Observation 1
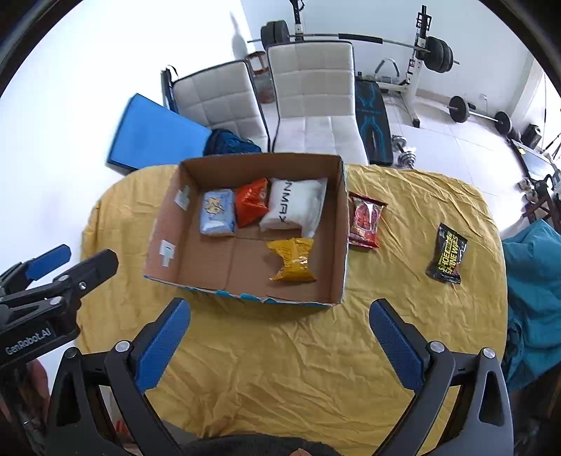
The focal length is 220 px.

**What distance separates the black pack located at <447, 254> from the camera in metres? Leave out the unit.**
0.324

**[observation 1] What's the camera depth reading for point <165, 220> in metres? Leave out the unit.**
0.371

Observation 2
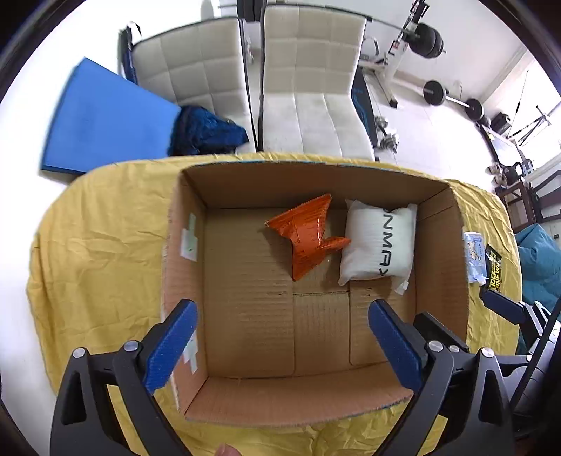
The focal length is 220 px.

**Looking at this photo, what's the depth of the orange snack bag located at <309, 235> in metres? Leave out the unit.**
0.228

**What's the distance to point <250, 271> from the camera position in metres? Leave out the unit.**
0.264

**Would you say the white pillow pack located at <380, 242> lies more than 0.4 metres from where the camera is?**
nope

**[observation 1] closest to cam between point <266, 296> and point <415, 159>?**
point <266, 296>

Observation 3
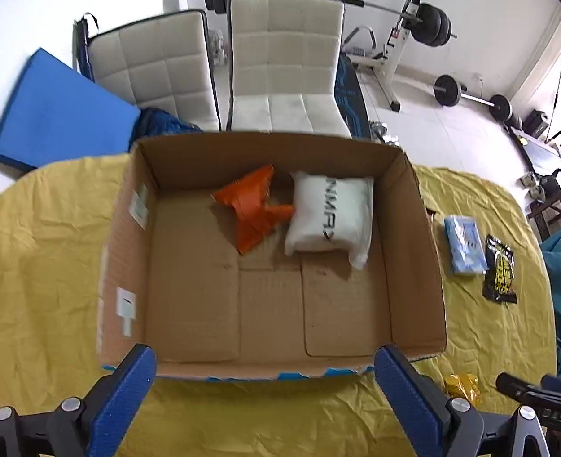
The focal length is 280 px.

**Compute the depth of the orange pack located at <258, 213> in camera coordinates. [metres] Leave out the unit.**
0.305

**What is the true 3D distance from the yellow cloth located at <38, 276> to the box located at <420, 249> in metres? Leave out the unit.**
0.517

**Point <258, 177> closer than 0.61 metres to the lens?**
yep

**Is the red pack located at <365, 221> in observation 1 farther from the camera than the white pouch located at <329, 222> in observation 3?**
yep

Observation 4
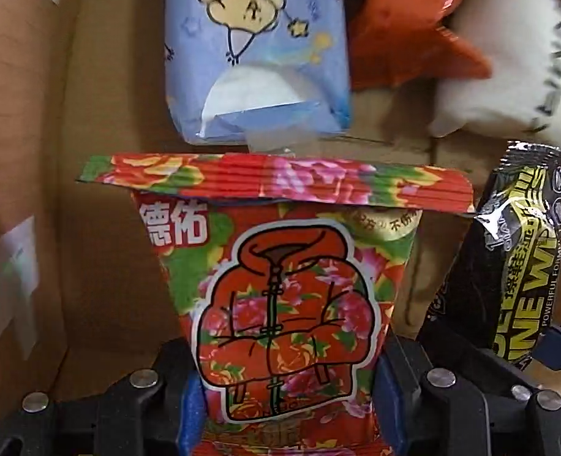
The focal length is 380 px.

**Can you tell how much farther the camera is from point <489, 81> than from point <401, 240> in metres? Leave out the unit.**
0.084

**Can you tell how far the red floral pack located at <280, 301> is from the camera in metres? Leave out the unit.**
0.082

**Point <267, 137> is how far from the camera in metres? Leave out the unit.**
0.154

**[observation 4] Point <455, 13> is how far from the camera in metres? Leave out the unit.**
0.162

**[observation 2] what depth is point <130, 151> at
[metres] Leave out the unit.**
0.423

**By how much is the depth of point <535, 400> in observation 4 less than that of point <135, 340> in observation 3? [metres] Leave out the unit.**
0.189

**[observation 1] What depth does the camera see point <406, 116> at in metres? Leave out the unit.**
1.387

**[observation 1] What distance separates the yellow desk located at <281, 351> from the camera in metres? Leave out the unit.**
0.336

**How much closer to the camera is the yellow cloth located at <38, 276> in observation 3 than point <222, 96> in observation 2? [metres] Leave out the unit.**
0.309

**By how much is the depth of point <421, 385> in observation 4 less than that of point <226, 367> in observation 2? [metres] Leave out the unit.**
0.158

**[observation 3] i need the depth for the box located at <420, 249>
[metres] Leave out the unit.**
0.278

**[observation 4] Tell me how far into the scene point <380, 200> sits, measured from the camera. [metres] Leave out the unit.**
0.069

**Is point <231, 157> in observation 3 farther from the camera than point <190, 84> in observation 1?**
nope

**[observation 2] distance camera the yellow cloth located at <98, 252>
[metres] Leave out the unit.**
0.259

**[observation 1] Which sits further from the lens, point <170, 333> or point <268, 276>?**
point <268, 276>

